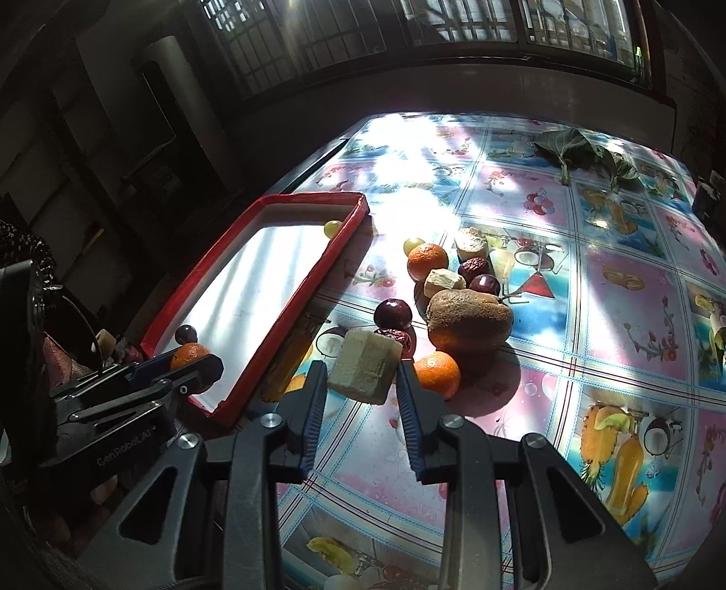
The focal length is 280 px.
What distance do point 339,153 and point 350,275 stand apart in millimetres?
378

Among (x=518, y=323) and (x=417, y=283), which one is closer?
(x=518, y=323)

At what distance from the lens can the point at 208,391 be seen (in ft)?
0.779

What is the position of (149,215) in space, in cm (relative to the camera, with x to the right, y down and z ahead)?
(-131.7, -52.2, 132.4)

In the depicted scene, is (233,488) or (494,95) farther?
(494,95)

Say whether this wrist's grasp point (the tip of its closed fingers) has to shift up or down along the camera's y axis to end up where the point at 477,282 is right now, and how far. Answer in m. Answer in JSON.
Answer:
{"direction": "up", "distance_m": 0.050}

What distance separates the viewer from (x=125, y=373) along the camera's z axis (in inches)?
5.54

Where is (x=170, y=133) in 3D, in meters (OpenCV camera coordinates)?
(-1.212, -1.061, 1.244)

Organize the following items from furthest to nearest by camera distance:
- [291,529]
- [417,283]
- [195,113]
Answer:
[195,113]
[417,283]
[291,529]

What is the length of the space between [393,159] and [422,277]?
30.3 cm

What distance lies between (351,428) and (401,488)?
5.7 cm

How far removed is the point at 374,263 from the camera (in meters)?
0.287

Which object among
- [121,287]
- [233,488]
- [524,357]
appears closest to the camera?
[233,488]

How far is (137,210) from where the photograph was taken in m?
1.279

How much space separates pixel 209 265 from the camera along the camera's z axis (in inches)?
14.31

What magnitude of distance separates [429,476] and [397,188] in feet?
1.215

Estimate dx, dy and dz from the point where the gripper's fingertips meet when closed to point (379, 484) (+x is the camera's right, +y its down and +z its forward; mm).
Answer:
(12, 85, 25)

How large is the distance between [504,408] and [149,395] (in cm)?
21.6

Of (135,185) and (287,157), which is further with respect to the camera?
(287,157)

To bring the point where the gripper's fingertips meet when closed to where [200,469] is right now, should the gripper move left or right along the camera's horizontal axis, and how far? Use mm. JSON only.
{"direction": "left", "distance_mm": 44}

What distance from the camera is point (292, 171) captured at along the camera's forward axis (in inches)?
20.96

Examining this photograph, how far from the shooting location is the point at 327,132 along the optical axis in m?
1.429

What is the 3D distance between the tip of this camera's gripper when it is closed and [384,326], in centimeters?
9.3

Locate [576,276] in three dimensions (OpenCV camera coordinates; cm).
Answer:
(20.0, -2.1, 20.1)

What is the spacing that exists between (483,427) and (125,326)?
1823mm

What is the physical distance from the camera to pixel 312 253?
0.323 m

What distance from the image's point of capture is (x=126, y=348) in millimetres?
249
